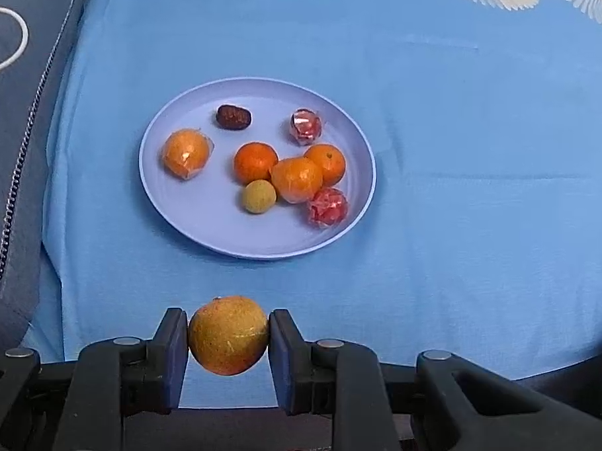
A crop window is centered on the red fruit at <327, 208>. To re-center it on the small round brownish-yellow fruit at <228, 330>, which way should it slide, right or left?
Left
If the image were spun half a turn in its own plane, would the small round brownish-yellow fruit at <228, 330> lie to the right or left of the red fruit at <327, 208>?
Right
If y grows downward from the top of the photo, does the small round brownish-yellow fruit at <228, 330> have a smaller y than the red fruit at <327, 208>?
No
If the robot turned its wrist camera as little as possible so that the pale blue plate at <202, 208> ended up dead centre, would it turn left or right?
Left
